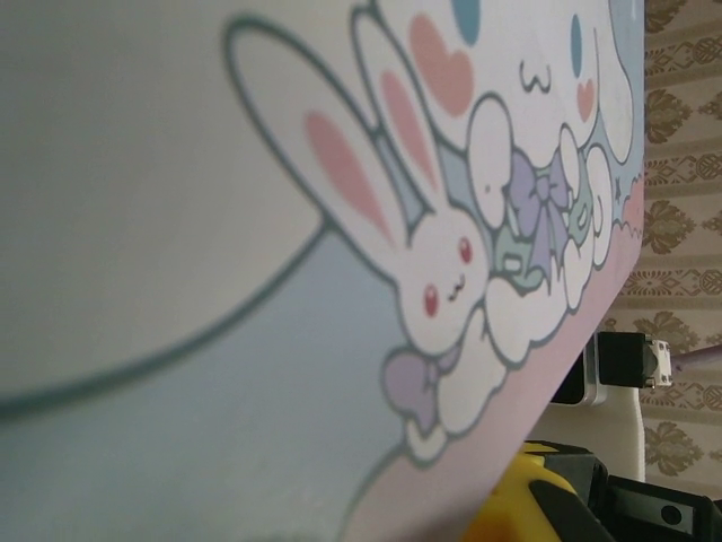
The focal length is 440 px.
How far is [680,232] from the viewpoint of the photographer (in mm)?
545

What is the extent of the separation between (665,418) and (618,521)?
1.630 feet

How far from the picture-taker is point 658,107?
55.5 cm

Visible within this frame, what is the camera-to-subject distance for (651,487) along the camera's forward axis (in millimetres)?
162

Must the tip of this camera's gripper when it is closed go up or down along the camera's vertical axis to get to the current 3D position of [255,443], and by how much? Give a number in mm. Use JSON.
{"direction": "up", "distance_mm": 23}

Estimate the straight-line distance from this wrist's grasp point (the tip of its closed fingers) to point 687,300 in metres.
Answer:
0.601

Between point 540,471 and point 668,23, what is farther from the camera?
point 668,23

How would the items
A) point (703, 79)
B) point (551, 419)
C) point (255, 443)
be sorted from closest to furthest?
1. point (255, 443)
2. point (551, 419)
3. point (703, 79)

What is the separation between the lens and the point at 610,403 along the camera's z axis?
183 mm

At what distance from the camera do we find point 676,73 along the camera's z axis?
1.789 ft

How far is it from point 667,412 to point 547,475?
622 millimetres

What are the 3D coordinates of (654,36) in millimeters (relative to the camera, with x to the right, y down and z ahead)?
(371, -300, 556)

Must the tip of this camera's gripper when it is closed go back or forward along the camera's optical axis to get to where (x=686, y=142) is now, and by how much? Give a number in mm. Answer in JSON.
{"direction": "forward", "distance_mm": 447}

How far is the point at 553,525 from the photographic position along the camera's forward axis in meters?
0.054

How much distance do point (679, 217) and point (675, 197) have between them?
1.03 inches

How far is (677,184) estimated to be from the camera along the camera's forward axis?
0.546 metres

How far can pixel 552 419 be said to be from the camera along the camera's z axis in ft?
0.682

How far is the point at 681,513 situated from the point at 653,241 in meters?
0.500

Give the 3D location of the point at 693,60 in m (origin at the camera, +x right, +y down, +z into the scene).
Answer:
(0.406, -0.261, 0.538)

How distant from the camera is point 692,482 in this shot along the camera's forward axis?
0.539 m

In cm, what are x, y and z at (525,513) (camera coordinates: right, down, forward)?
(2.1, 3.2, 5.7)

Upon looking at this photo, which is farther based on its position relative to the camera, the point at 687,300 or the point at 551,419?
the point at 687,300

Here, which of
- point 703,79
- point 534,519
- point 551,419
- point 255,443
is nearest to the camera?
point 255,443

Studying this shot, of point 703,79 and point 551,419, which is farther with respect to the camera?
point 703,79

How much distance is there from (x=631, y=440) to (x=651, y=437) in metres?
0.481

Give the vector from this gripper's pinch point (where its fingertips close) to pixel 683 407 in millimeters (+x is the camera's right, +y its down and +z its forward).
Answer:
(397, 135, 450)

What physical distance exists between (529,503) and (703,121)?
0.652 meters
